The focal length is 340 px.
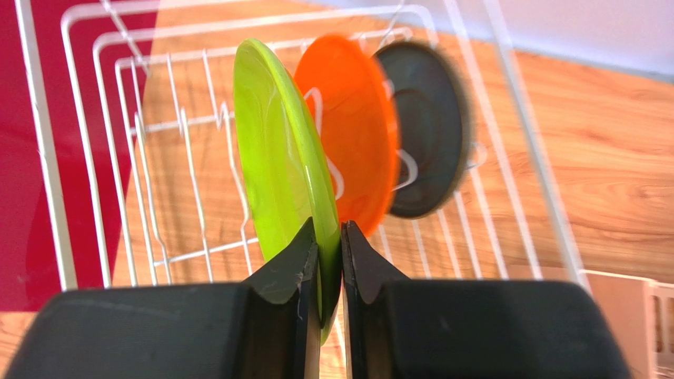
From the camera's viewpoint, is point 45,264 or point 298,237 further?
point 45,264

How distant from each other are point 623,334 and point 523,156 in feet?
0.610

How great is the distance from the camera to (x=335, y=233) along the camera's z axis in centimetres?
11.3

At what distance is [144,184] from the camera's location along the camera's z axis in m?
0.295

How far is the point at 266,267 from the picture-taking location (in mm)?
93

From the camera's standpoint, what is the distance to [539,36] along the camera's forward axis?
0.392 meters

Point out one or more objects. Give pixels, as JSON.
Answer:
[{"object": "lime green plate", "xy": [273, 150]}]

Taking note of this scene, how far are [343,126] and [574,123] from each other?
32.8 cm

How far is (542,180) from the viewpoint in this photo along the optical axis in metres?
0.372

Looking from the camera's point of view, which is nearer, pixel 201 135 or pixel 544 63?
pixel 201 135

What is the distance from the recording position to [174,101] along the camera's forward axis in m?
0.311

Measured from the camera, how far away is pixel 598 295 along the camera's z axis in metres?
0.306

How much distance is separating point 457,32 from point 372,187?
281 mm

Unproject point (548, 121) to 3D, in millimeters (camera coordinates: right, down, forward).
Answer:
(249, -77, 387)

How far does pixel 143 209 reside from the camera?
29.0cm

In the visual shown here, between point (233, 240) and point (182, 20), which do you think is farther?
point (182, 20)

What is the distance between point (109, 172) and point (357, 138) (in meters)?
0.222

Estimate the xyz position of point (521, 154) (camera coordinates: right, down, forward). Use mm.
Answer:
(208, -37, 372)
